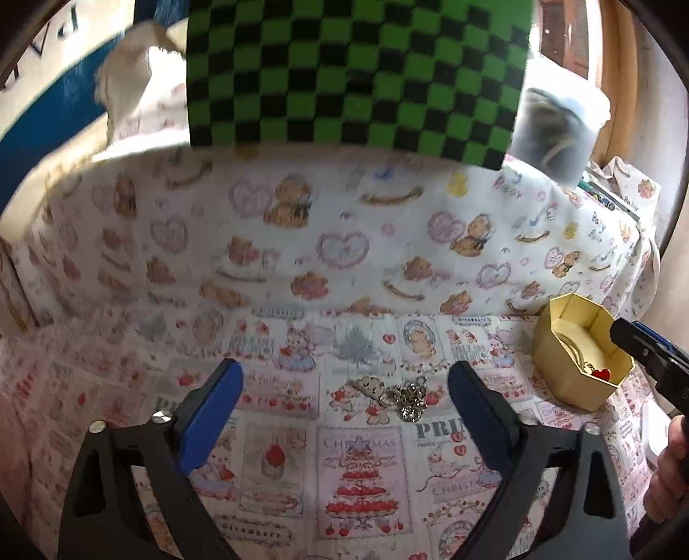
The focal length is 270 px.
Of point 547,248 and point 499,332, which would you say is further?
point 499,332

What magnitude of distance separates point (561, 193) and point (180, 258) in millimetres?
307

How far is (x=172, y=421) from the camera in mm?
62

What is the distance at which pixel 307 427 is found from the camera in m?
0.145

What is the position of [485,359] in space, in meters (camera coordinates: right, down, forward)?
(0.120, 0.061, 0.194)

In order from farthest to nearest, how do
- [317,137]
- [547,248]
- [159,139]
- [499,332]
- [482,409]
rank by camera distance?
[499,332], [547,248], [159,139], [317,137], [482,409]

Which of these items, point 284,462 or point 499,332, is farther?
point 499,332

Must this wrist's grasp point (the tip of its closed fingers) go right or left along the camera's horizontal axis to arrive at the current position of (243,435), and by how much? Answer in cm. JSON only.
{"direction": "left", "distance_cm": 5.9}

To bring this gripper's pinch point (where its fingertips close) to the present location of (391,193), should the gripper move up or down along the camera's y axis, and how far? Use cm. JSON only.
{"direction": "up", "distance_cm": 9.3}

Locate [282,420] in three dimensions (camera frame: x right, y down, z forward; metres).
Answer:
(-0.037, 0.082, 0.145)

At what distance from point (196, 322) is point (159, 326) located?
0.120 feet

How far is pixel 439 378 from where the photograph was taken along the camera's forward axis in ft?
0.594

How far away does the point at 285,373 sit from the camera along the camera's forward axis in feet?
0.564

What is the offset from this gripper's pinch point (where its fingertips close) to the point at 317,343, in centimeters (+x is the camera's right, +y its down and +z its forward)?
(-1.9, 0.7, 6.4)

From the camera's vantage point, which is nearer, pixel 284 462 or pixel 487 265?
pixel 284 462

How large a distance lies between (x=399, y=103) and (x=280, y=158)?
0.074m

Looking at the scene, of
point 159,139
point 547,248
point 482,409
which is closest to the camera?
point 482,409

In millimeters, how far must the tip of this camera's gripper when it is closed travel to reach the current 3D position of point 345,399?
51

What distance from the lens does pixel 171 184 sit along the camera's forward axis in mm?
139

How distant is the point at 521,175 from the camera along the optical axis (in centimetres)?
14.4

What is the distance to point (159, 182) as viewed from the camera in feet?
0.447

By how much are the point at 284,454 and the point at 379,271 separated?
0.143m

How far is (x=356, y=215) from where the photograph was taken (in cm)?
16.5

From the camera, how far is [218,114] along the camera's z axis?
0.098m

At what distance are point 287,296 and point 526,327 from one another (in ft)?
0.789

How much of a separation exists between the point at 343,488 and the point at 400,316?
145mm

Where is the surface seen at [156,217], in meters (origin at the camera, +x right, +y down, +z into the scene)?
(-0.136, -0.051, 0.153)
